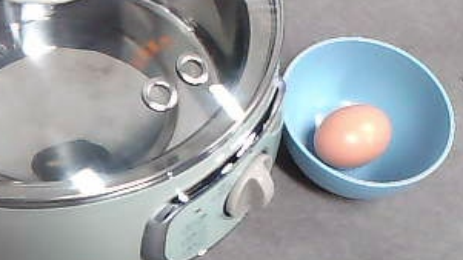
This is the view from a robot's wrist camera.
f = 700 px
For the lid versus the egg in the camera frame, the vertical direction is up.
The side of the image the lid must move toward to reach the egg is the right.
